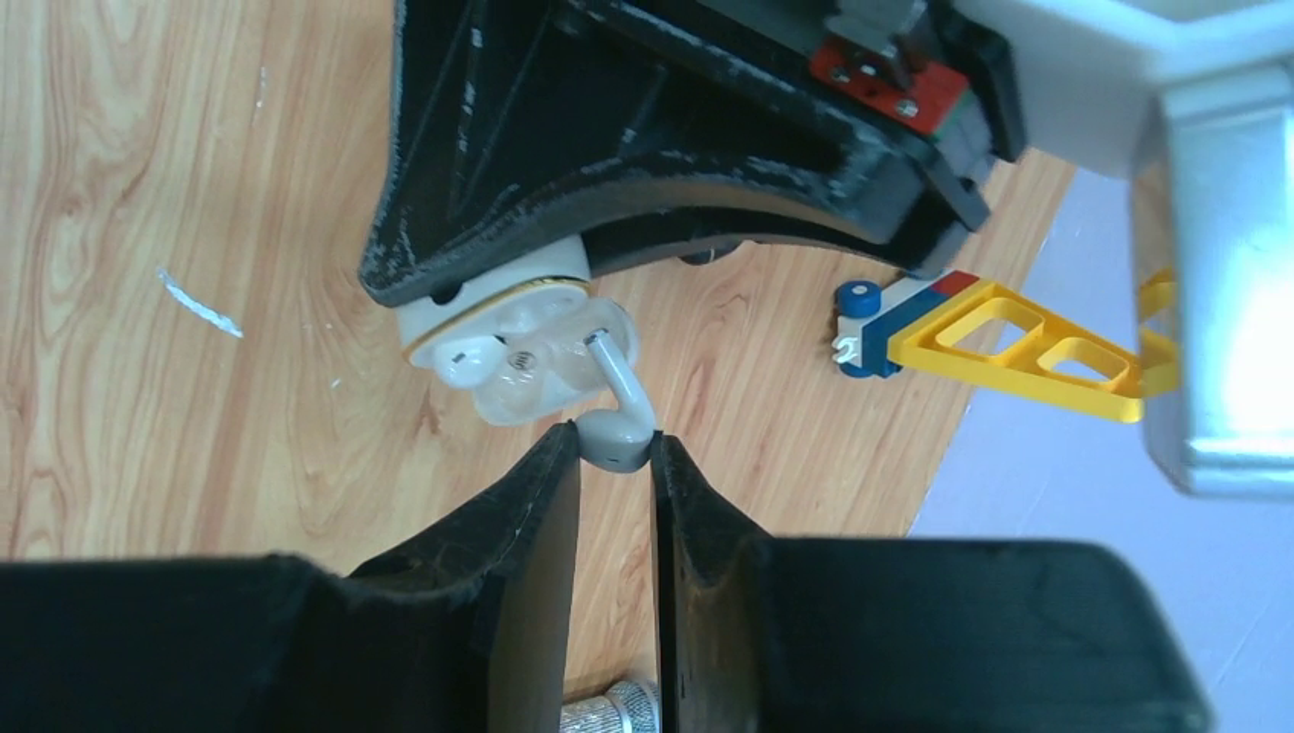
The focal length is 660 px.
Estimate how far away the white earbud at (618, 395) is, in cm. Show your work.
Actual span ≈ 2.6 cm
Edge pixels: (610, 471), (623, 354)
Span in the image = √((623 − 610)² + (471 − 354)²) = 118 px
Distance from the camera = focal length × actual span / span in the image = 660 × 2.6 / 118 = 14.5 cm
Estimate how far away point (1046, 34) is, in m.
0.070
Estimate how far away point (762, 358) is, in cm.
41.0
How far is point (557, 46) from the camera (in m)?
0.113
